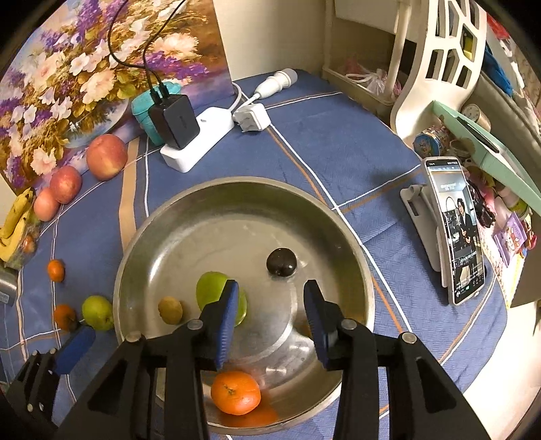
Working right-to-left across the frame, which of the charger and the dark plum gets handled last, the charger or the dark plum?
the charger

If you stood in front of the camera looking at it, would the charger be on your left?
no

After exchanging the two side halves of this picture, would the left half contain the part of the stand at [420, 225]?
yes

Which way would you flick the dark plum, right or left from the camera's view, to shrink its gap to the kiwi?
left

